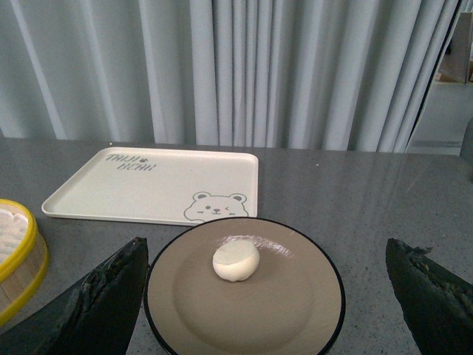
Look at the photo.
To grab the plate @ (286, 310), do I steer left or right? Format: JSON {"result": "right"}
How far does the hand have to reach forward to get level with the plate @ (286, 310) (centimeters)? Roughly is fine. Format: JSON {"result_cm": 14}
